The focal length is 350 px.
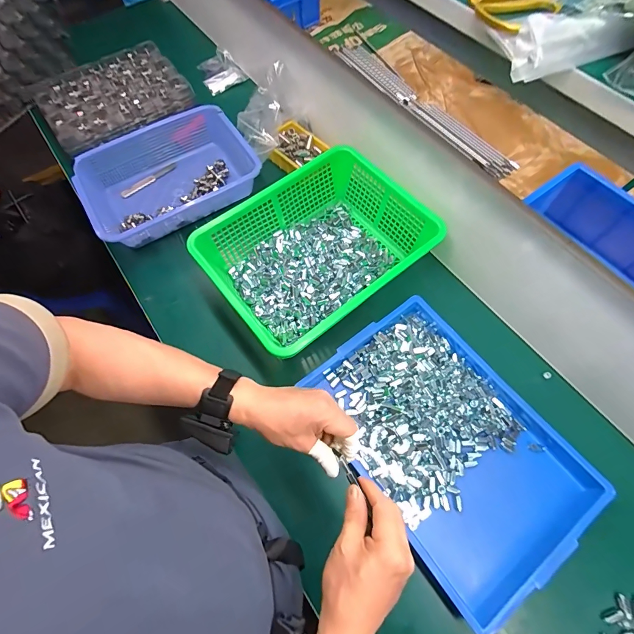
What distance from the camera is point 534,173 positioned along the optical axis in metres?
0.825

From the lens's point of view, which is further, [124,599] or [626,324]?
[626,324]

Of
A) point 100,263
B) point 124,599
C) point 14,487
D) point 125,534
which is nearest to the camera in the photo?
point 14,487

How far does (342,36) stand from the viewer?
1066 millimetres

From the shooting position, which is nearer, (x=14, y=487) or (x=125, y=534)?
(x=14, y=487)

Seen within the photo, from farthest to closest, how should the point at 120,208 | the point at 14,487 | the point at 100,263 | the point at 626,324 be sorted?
the point at 100,263, the point at 120,208, the point at 626,324, the point at 14,487

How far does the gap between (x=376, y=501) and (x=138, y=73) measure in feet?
3.757

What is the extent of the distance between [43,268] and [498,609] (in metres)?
1.226

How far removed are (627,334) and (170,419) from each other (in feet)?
2.169

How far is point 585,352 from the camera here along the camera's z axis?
22.73 inches

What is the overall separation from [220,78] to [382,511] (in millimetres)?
1144

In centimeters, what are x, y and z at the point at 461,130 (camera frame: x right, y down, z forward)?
(36.1, -46.6, 88.4)

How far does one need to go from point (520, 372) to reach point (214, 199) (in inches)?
26.99

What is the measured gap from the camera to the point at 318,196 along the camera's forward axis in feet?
2.542

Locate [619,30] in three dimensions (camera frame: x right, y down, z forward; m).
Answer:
(0.250, -0.237, 0.292)

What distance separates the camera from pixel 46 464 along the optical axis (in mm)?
213

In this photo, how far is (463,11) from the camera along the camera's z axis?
0.349 meters

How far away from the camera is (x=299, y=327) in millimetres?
633

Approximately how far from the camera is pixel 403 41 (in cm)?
102.9

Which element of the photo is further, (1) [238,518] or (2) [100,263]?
(2) [100,263]

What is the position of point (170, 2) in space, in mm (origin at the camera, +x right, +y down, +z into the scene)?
(-490, -1052, 1181)

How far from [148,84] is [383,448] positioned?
1030mm

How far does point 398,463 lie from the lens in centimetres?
56.2
